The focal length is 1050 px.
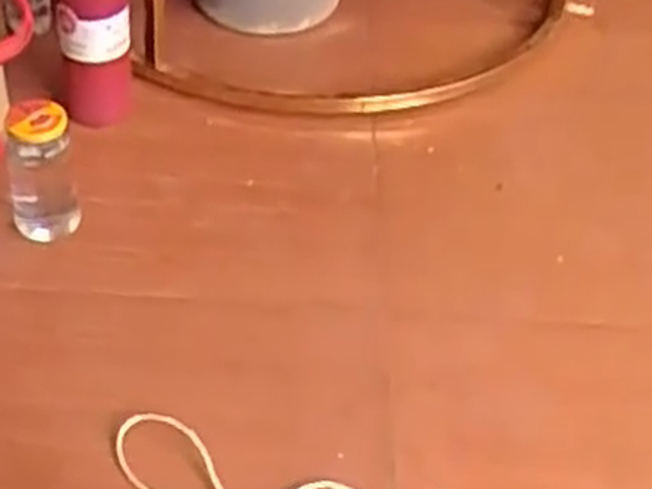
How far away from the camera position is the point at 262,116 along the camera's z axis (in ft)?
4.328

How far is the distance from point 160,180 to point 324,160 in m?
0.212

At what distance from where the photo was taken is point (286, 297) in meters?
1.120

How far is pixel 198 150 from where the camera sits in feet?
4.155

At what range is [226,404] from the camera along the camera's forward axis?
99.6cm

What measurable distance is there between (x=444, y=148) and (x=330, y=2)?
29.6 cm

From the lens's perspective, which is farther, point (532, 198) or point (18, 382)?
point (532, 198)

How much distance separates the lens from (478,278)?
3.795 ft

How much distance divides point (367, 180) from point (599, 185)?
261mm

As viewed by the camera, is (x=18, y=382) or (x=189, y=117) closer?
(x=18, y=382)

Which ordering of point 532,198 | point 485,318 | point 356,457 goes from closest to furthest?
1. point 356,457
2. point 485,318
3. point 532,198

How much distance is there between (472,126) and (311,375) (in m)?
0.478

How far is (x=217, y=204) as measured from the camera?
47.78 inches

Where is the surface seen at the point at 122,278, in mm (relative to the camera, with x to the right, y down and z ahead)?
(-221, 37, 1124)

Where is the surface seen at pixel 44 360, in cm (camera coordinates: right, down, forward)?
(-28.2, 11.7, 102.5)

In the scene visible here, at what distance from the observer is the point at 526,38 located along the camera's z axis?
1.544 metres

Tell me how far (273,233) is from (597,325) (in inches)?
13.82

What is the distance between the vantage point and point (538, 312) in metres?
1.121

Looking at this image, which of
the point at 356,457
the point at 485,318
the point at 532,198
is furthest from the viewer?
the point at 532,198

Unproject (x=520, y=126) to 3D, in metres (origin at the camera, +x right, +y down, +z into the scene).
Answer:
(0.239, -0.146, 1.359)

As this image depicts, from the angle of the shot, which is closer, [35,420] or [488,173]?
[35,420]

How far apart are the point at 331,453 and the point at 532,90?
65.6 centimetres

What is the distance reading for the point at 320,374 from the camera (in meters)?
1.029
